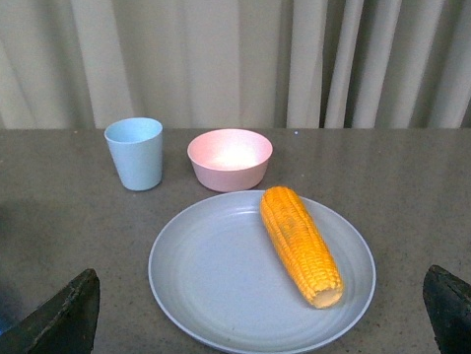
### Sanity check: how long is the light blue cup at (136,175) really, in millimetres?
around 102 millimetres

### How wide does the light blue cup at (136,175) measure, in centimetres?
around 7 centimetres

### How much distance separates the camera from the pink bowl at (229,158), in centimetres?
around 61 centimetres

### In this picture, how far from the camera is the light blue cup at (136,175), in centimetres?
around 53 centimetres

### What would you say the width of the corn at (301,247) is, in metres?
around 0.05 metres

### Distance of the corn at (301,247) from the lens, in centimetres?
around 38 centimetres

